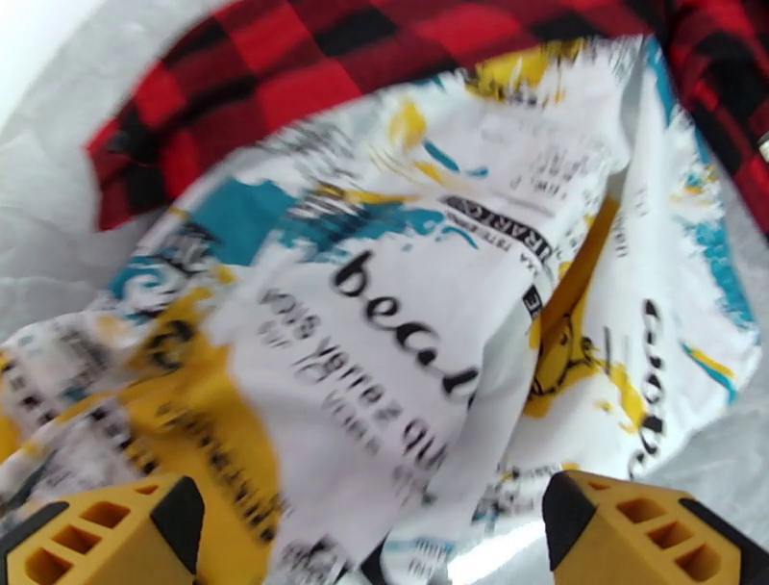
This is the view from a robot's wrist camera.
pre-approach fingertip alignment for the plaid cloth seen at x=265, y=63 (inches; count left and down as positive): 2, -4
